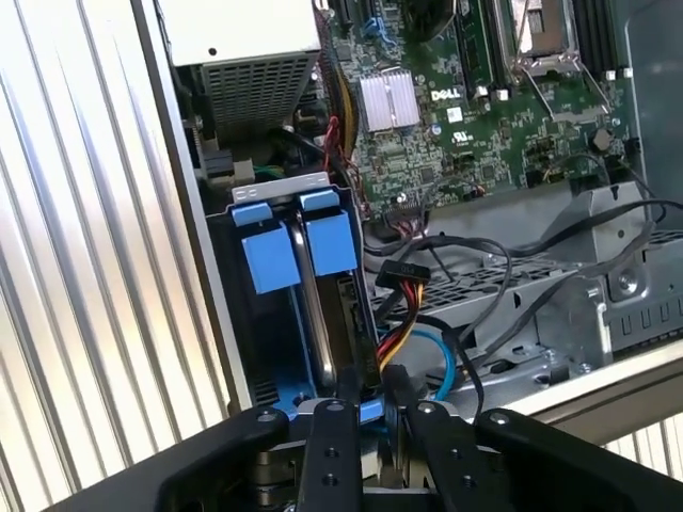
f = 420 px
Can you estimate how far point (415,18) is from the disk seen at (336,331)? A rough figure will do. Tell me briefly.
10 inches or so.
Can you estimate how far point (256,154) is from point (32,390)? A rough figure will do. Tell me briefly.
10 inches or so.
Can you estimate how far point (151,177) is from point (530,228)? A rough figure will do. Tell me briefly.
13 inches or so.
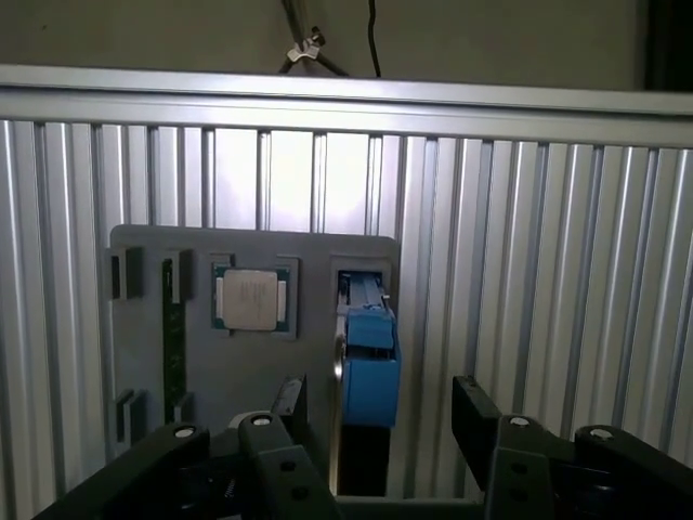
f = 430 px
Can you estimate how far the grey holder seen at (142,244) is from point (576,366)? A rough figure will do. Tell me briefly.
13 inches or so.
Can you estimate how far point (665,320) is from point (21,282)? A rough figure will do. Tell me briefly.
19 inches or so.
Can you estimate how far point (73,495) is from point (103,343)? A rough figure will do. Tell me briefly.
11 inches or so.
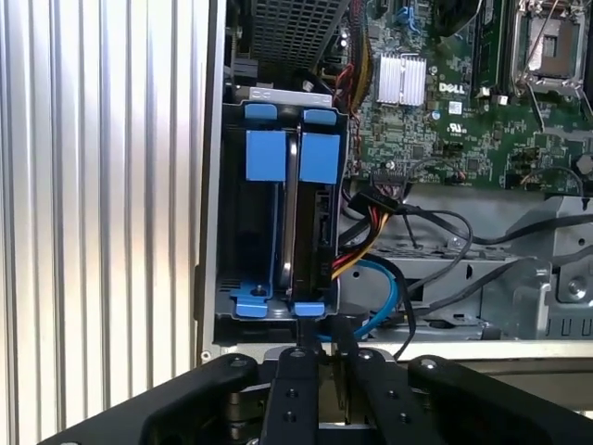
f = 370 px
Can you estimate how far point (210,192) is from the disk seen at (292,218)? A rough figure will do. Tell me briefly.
2 inches or so.
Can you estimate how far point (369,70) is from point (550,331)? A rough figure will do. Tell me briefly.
10 inches or so.
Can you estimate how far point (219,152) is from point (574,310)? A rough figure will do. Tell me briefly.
12 inches or so.
